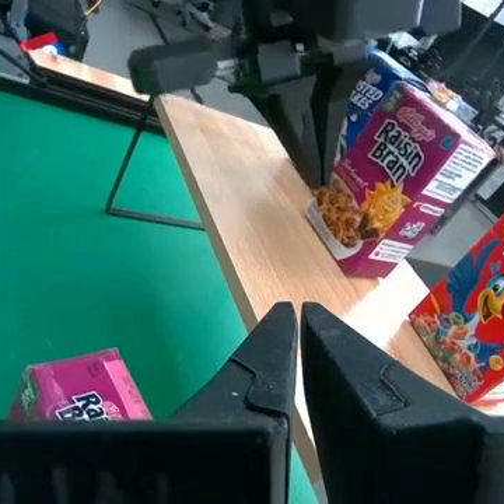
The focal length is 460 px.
What are the camera-frame x, y, z coordinates of the nutrition label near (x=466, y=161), in millimetres? The axes are x forward, y right, z up.

[287, 130, 56]

